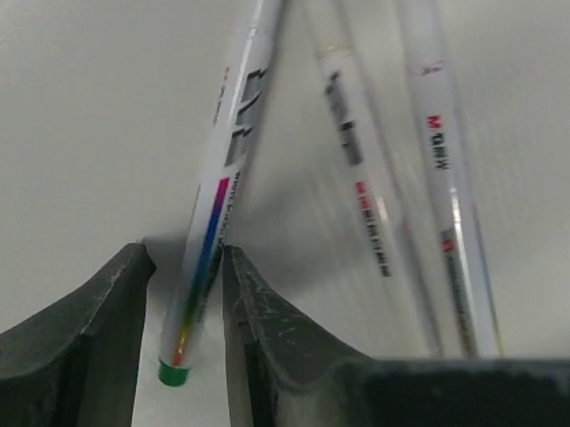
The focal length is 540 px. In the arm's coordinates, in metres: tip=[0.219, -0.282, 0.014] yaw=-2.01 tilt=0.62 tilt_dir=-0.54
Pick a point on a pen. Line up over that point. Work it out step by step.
Pen: pixel (235, 121)
Going straight down, the gripper lands at: (210, 259)
Gap right in the image: about 0.006 m
Gap up in the image: about 0.038 m
Image right, in the arm's axes = (cos(yaw), sin(yaw)) = (cos(-2.01), sin(-2.01)) = (-0.425, -0.905)
Image up, in the arm's axes = (-sin(yaw), cos(yaw)) = (0.905, -0.425)
Move = gap right * image right + gap up * image up = 0.006 * (-0.425, -0.905) + 0.038 * (0.905, -0.425) = (0.032, -0.022) m
Target = tip + move = (0.219, -0.282) + (0.032, -0.022) = (0.251, -0.304) m
Length of the move = sqrt(0.032^2 + (-0.022)^2) = 0.039 m
Lined up before moving (within 0.02 m)? 0.039 >= 0.02, so no
